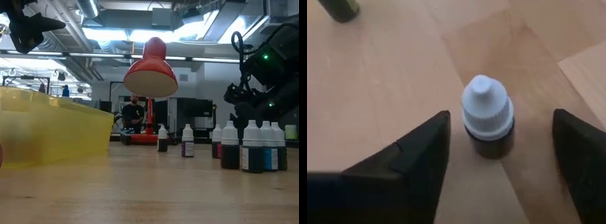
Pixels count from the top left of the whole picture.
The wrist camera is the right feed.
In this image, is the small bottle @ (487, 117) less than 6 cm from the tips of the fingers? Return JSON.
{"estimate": true}
